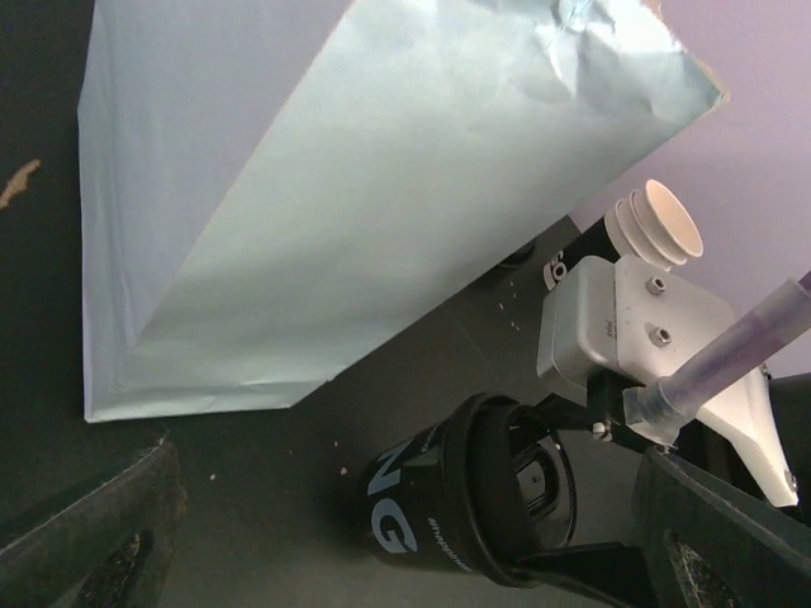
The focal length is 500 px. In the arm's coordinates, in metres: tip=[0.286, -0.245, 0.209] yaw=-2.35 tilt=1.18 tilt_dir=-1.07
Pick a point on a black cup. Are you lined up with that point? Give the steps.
Black cup: at (472, 497)
Spot straight below the gripper: (165, 591)
Offset right in the image ≈ 0.091 m
Offset up in the image ≈ 0.031 m
Image right, in the arm's axes = (cos(yaw), sin(yaw)) = (cos(-2.35), sin(-2.35)) = (-0.703, -0.711)
Image up, in the arm's axes = (-sin(yaw), cos(yaw)) = (0.711, -0.703)
Move = offset right * image right + offset up * image up = 0.091 * (-0.703, -0.711) + 0.031 * (0.711, -0.703) = (-0.042, -0.086) m
Target = tip + move = (0.286, -0.245) + (-0.042, -0.086) = (0.244, -0.331) m
Length of the move = sqrt((-0.042)^2 + (-0.086)^2) = 0.096 m
Lined up (within 0.02 m)? 0.096 >= 0.02, so no
